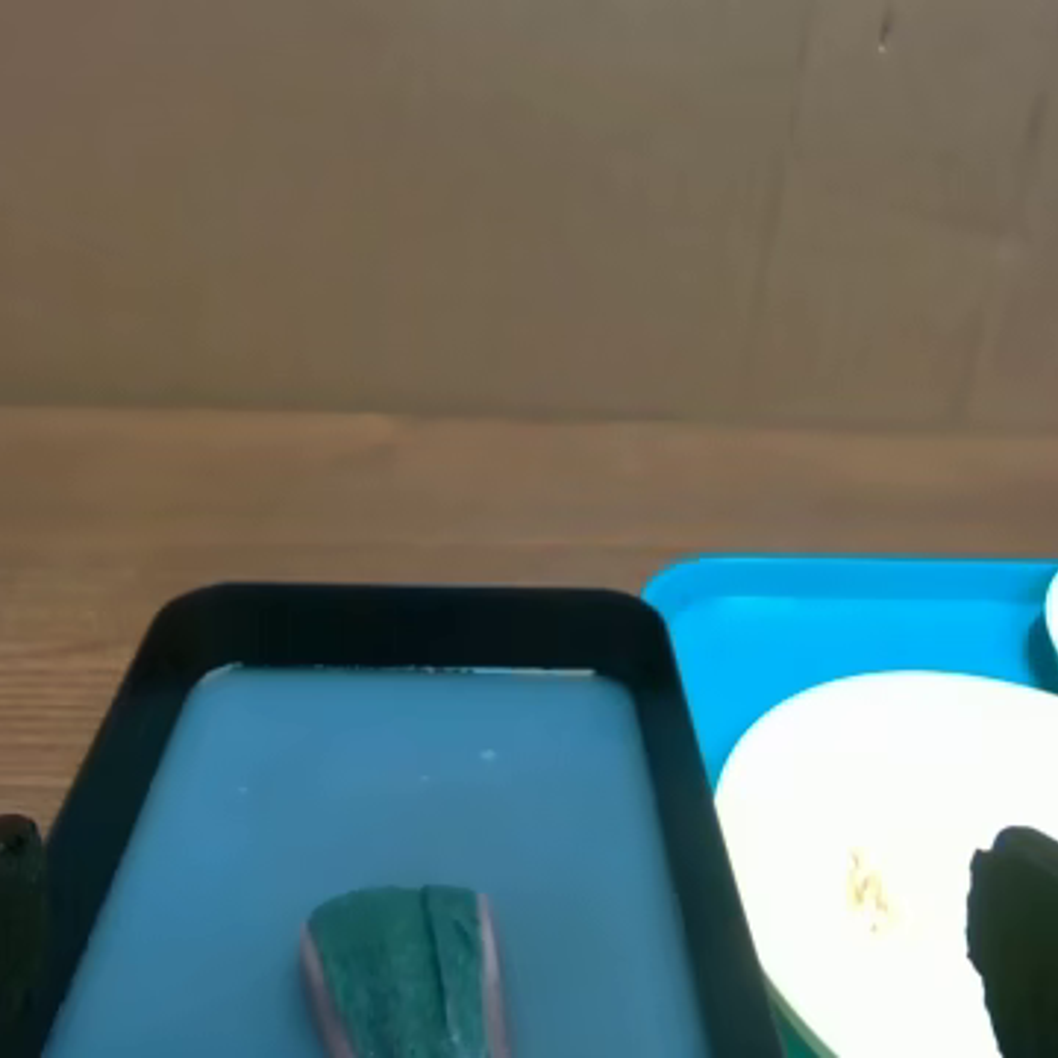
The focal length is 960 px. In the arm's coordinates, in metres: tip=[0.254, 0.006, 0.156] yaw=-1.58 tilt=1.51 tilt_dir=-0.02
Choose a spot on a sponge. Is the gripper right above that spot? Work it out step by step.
Sponge: pixel (401, 971)
Going straight down, the gripper lands: below the image
Offset right in the image ~ -0.021 m
Offset up in the image ~ 0.086 m
Image right, in the arm's axes = (cos(yaw), sin(yaw)) = (cos(-1.58), sin(-1.58)) = (-0.009, -1.000)
Image up, in the arm's axes = (-sin(yaw), cos(yaw)) = (1.000, -0.009)
Move = offset right * image right + offset up * image up = -0.021 * (-0.009, -1.000) + 0.086 * (1.000, -0.009) = (0.086, 0.020) m
Goal = tip + move = (0.254, 0.006) + (0.086, 0.020) = (0.340, 0.026) m
Distance to move = sqrt(0.086**2 + 0.020**2) = 0.088 m
Lined up (within 0.02 m)? 0.088 >= 0.02, so no
